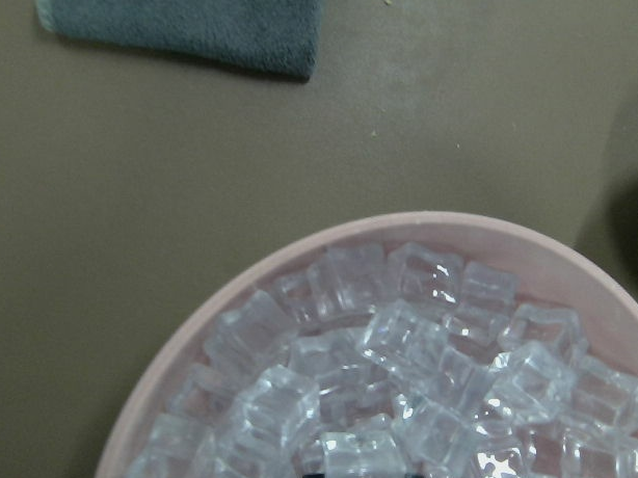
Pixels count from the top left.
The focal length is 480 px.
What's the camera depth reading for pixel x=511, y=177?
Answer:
I'd say 261 mm.
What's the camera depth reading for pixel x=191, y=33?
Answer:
I'd say 218 mm.
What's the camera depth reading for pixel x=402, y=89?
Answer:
I'd say 250 mm.
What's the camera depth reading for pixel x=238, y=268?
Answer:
I'd say 232 mm.
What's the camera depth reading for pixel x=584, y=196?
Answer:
I'd say 269 mm.
